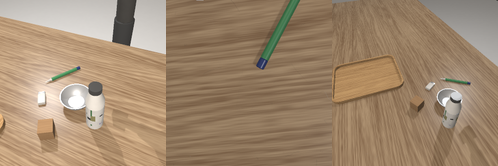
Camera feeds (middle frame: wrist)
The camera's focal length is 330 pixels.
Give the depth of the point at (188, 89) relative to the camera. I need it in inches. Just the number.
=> 16.6
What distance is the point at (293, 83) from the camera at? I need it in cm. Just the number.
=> 41.0
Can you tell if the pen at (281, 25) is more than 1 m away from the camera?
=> no
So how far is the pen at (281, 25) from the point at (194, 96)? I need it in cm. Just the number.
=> 14.2
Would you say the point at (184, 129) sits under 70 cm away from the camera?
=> yes
